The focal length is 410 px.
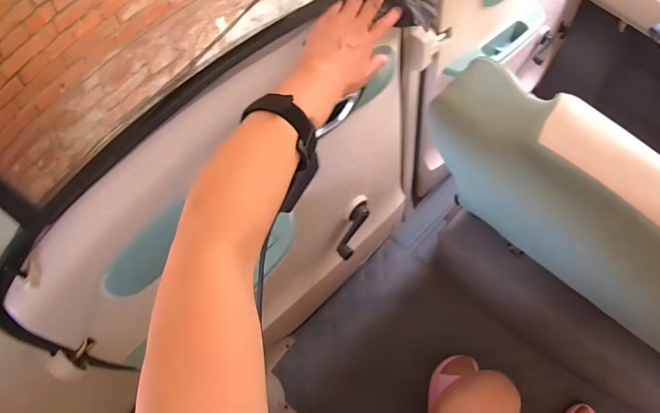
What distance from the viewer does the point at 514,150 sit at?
346 millimetres

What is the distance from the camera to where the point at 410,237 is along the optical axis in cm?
109.1

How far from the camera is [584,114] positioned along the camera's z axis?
0.292 metres

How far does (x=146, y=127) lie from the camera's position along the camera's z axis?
0.392m

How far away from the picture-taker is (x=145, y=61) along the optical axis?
1267 millimetres

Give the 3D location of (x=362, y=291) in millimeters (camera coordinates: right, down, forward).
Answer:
(77, 215, 1035)

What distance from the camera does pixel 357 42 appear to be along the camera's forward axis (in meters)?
0.425

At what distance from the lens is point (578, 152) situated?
0.286 meters

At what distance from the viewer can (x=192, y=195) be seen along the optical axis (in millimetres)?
290

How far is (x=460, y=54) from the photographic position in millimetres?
669

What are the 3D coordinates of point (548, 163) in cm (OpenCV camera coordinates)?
(18.5, -3.5, 31.6)
